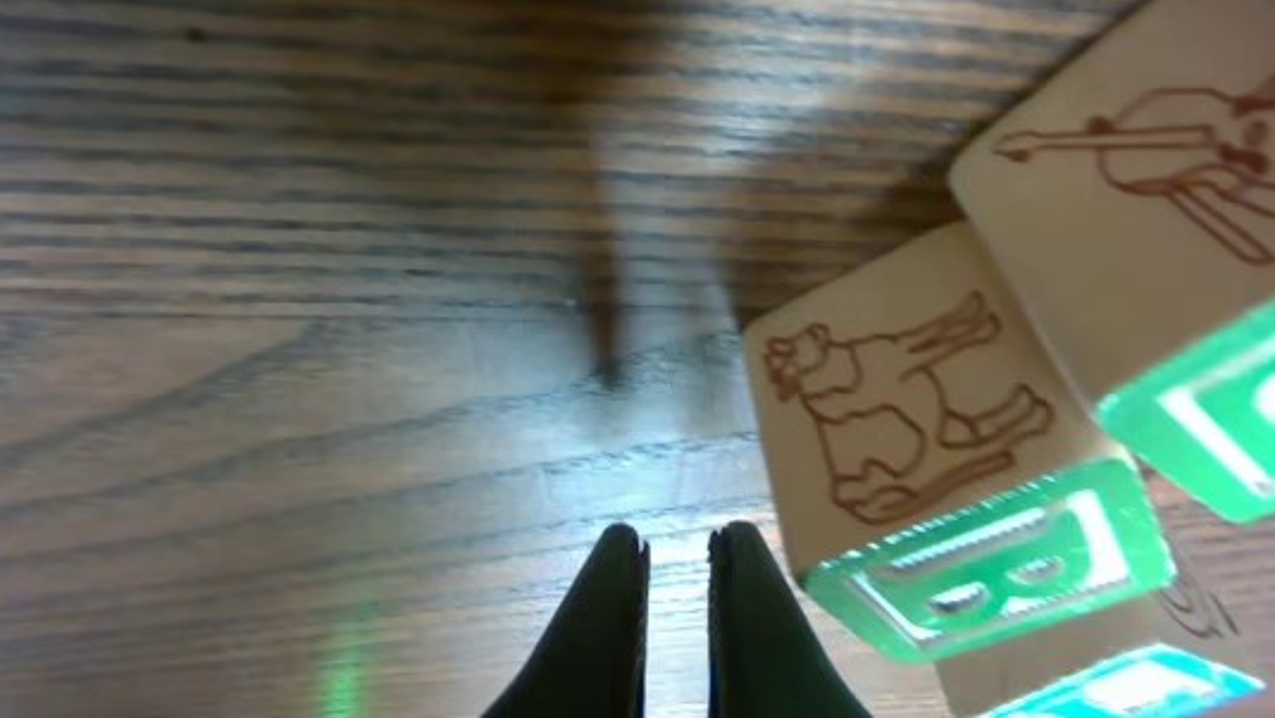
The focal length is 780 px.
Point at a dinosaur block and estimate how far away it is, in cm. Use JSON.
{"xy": [963, 506], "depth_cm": 6.3}
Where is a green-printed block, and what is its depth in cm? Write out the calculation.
Position in the image: (1049, 552)
Edge pixels: (843, 621), (1154, 514)
Size in pixels = √((1154 - 843)² + (621 - 514)²) = 329 px
Real size ≈ 2.9 cm
Distance from the camera = focal length · real size / size in pixels = 780 · 2.9 / 329 = 6.9 cm
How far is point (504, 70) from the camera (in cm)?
6.6
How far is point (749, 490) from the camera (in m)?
0.114
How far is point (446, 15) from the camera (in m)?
0.062
